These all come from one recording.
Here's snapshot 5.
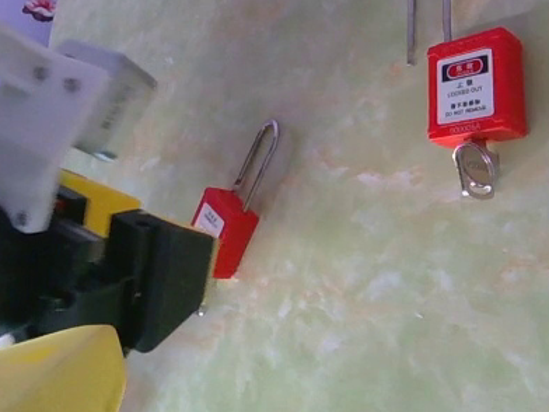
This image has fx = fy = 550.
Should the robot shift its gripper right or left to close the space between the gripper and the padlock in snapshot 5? right
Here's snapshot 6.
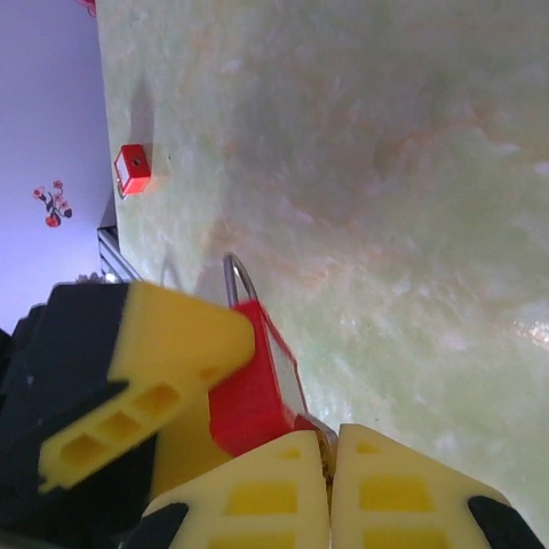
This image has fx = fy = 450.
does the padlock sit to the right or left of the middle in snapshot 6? left
